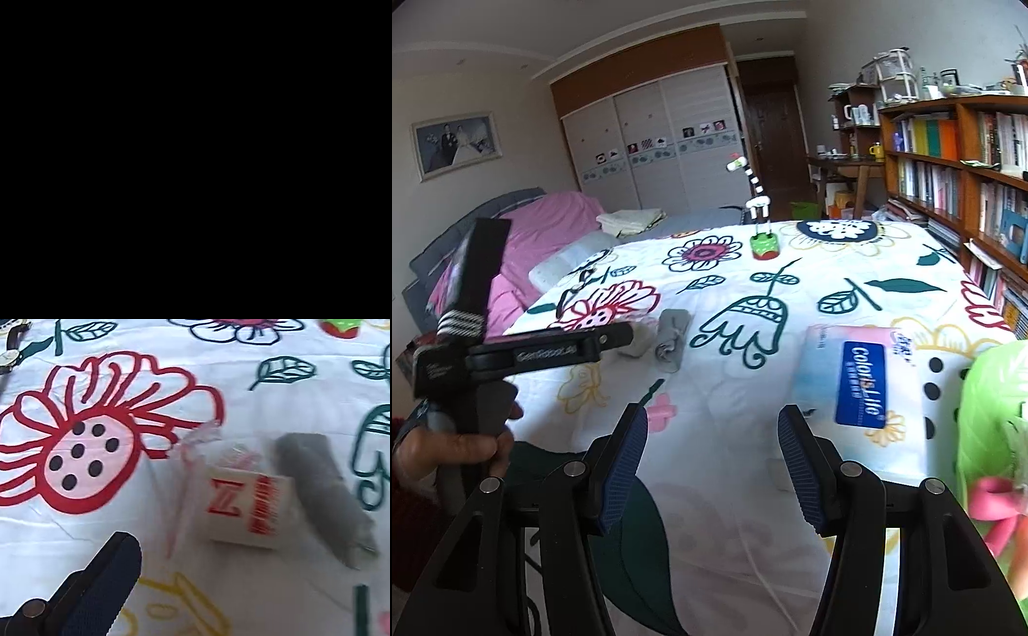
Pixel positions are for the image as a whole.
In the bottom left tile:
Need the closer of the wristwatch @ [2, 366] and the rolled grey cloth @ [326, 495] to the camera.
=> The rolled grey cloth.
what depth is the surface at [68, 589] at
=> 8.7 cm.
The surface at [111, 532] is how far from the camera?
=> 18.7 cm.
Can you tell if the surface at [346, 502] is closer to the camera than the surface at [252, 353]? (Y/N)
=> Y.
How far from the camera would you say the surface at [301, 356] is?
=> 28.7 cm.
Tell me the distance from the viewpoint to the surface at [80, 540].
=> 18.5 cm.
